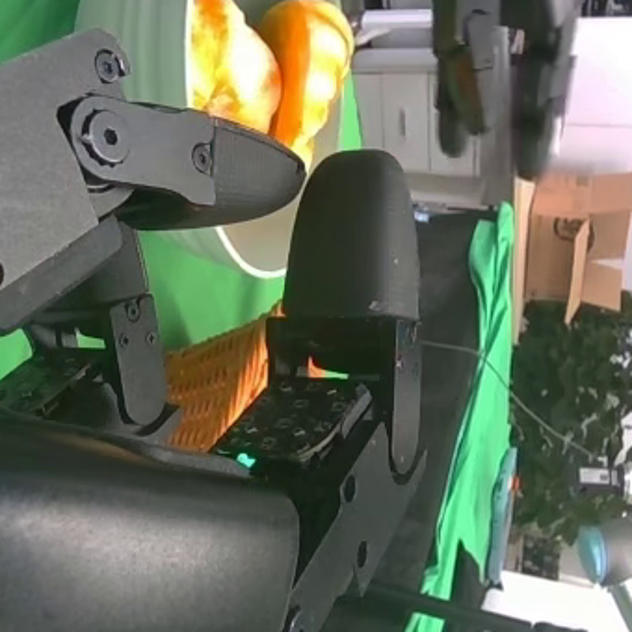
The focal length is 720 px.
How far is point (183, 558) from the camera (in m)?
0.090
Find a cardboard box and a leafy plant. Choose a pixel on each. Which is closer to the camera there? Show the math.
Cardboard box: pixel (573, 220), depth: about 236.3 cm
Leafy plant: pixel (586, 374), depth: about 442.1 cm
Comparison: 236.3 < 442.1
Closer to the camera: cardboard box
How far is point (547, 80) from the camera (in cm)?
41.9
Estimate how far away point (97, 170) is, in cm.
11.5
